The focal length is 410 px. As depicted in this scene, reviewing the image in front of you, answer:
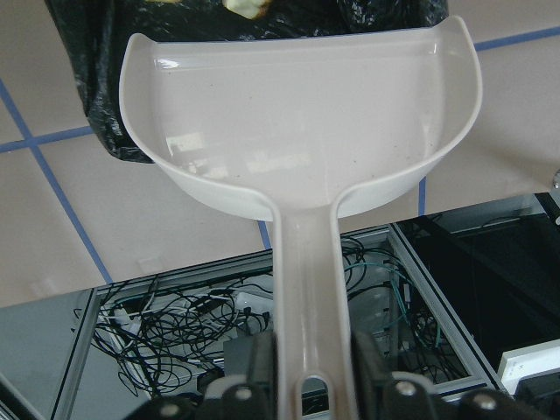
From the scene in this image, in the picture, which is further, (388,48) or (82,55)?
(82,55)

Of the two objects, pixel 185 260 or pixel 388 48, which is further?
pixel 185 260

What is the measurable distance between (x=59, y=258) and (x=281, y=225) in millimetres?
509

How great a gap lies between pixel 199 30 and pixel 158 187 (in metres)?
0.218

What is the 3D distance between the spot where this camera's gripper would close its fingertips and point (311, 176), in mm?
121

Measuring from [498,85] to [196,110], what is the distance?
1.414 feet

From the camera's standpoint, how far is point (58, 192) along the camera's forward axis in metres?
0.523

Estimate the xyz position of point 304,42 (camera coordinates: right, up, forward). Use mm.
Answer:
(15, 114, 277)

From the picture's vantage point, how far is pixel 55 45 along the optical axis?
43.3 centimetres

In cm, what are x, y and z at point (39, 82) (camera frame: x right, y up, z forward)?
(-26.9, 14.1, 45.0)

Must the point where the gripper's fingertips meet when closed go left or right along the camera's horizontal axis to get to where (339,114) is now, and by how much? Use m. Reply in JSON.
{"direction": "right", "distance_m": 0.025}

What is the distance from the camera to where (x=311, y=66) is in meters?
0.273

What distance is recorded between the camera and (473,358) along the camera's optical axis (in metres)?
0.702

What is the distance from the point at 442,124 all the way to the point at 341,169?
0.222 ft

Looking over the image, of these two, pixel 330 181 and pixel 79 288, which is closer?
pixel 330 181

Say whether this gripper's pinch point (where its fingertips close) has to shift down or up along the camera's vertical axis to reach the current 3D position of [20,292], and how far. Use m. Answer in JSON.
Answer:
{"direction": "down", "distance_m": 0.063}

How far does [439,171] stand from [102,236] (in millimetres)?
481

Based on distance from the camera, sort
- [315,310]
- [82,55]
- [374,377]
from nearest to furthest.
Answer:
[374,377] → [315,310] → [82,55]

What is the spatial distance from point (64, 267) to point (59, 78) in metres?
0.270

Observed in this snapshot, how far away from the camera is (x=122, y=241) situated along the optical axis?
22.46 inches

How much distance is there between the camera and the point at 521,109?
1.784ft

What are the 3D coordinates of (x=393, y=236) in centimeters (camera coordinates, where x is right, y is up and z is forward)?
(26.7, -6.4, 97.7)

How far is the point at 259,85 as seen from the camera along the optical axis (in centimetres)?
27.1

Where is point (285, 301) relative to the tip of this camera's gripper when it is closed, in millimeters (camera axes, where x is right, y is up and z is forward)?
(-10, 21, 2)

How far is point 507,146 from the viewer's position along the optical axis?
1.871 ft

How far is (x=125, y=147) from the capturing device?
1.421ft

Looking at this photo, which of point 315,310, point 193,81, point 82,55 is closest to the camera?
point 315,310
